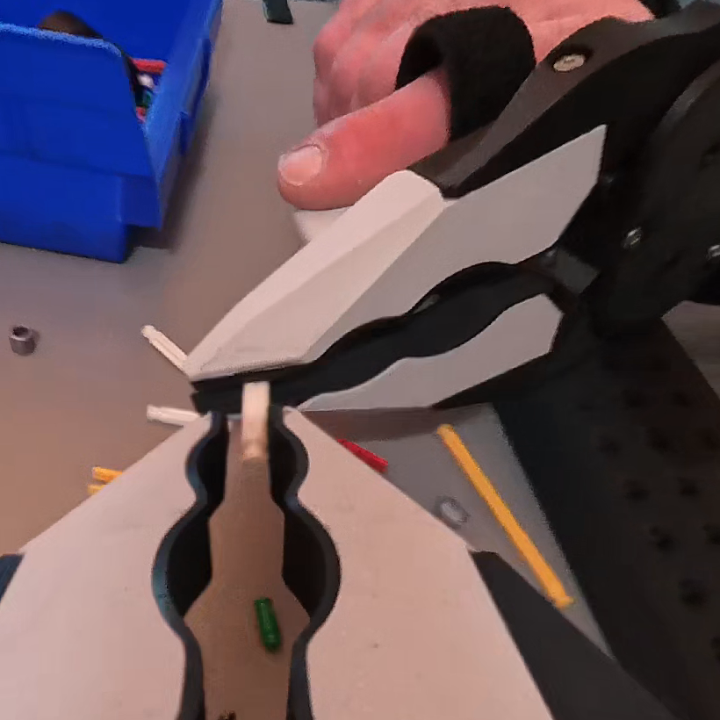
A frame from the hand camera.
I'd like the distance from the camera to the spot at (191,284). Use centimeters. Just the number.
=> 34.0
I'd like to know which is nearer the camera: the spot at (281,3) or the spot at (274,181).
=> spot at (274,181)
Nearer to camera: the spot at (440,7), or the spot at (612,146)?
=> spot at (612,146)
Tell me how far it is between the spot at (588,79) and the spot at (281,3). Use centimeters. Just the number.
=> 47.1
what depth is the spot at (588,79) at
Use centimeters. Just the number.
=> 16.1
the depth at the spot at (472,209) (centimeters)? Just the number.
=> 16.2
